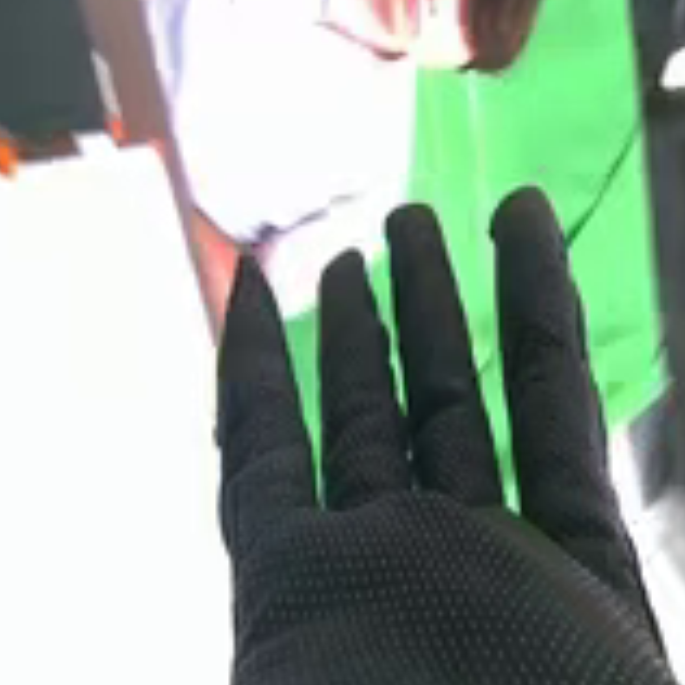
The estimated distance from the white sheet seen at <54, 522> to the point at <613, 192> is 1474 millimeters.
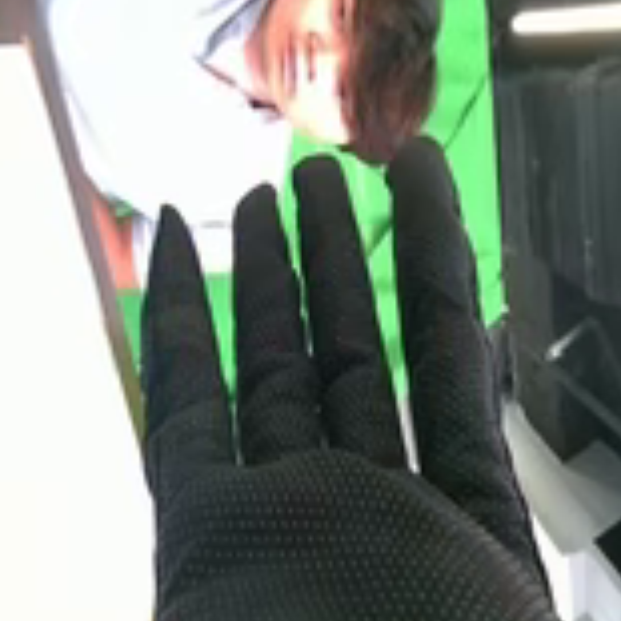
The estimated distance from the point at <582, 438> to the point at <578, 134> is 1401 millimeters.
